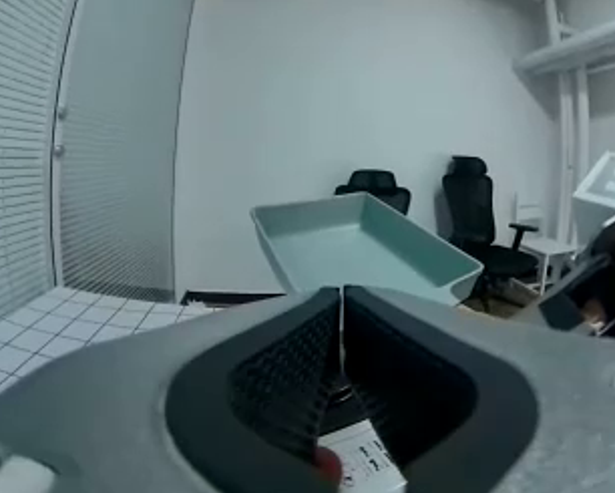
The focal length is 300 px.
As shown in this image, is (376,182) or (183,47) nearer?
(183,47)

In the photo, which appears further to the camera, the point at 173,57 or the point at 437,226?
the point at 437,226

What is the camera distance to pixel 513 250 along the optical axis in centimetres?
205.9

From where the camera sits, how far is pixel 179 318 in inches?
26.60

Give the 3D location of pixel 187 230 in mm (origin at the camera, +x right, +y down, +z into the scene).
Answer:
(-800, -80, 2051)

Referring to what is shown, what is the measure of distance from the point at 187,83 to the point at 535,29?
317.4 cm

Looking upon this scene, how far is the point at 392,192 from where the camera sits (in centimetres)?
201.9

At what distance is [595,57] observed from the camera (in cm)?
141.7

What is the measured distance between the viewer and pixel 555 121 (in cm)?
214.0

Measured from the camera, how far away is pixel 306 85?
6.234 feet

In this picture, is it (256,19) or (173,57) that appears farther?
(256,19)

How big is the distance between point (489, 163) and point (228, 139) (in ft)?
6.818

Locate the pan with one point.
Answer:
(362, 244)

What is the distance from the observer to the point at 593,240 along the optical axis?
12.1cm

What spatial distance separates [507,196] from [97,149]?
2.806m

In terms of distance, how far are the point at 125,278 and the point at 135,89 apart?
0.806 m

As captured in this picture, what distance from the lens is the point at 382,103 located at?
1984mm

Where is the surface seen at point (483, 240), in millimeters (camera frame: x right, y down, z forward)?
(1245, 19, 2013)
